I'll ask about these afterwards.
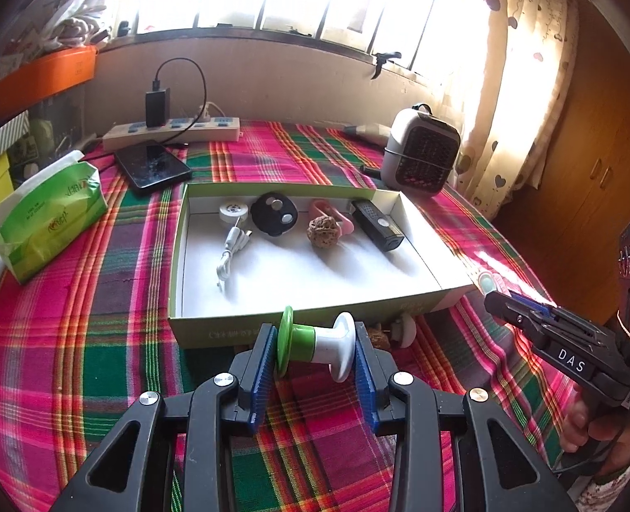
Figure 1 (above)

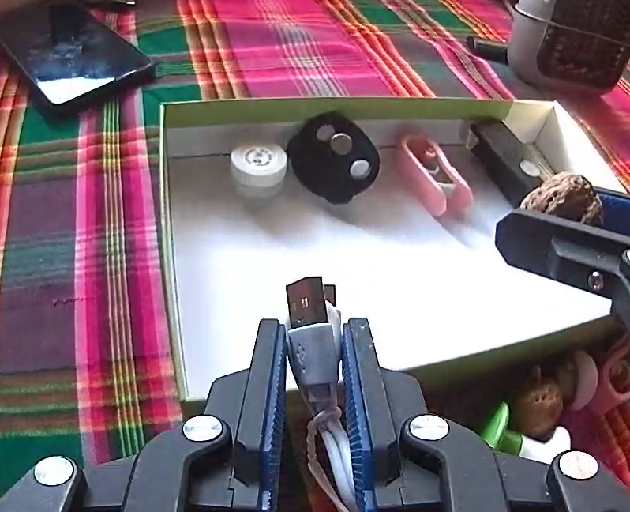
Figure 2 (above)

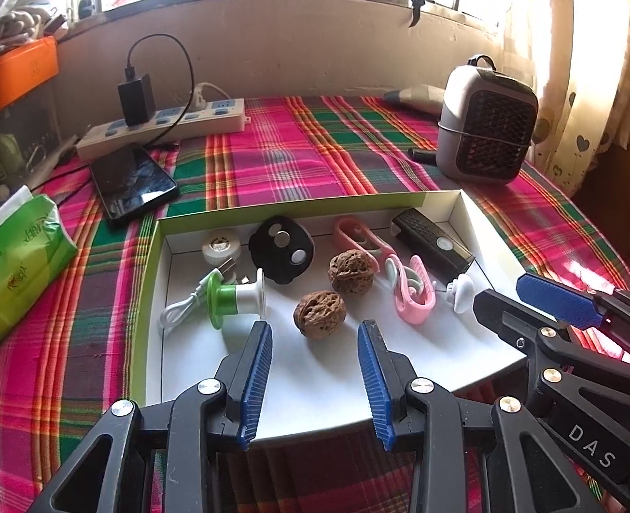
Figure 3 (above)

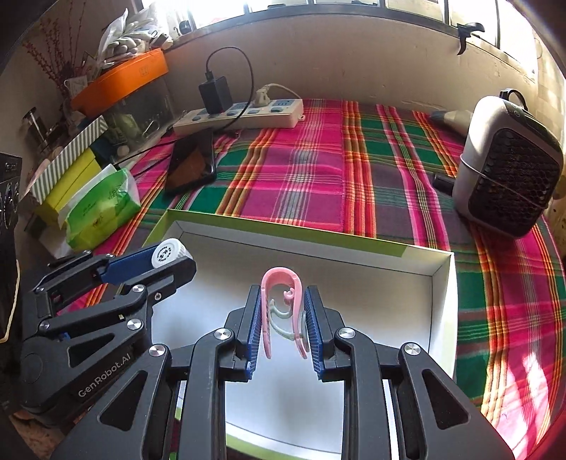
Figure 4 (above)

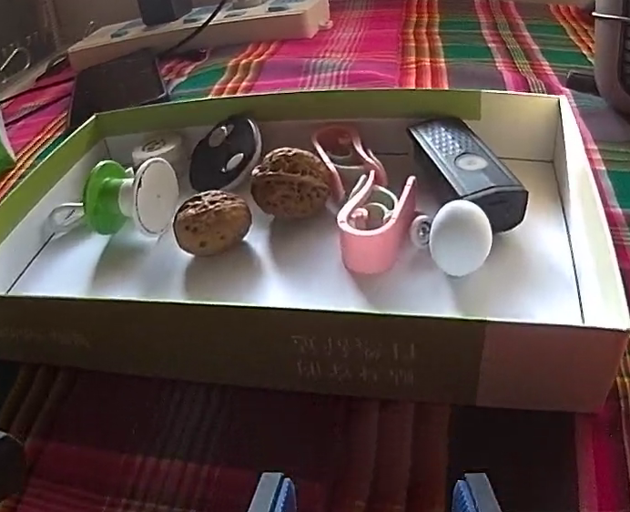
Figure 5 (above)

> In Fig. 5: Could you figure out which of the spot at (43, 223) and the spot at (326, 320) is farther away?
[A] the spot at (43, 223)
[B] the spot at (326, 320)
A
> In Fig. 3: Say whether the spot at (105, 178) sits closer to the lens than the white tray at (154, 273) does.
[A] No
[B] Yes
A
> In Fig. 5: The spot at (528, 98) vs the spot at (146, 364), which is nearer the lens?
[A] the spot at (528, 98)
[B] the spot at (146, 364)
B
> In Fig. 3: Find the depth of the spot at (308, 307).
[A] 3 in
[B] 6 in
B
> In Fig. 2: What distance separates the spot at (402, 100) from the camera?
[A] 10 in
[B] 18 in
A
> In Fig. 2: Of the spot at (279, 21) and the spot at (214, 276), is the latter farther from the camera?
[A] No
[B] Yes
A
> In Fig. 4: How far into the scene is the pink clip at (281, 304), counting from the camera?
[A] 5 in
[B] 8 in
A
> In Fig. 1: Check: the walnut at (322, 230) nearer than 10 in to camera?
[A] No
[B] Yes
B
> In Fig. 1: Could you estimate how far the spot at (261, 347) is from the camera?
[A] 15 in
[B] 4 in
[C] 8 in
B
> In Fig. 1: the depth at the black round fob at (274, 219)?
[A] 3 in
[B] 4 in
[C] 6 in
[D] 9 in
D
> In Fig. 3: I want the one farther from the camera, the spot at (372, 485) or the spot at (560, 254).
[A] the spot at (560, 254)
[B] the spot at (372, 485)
A
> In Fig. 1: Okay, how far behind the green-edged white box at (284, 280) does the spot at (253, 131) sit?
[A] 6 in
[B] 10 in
B
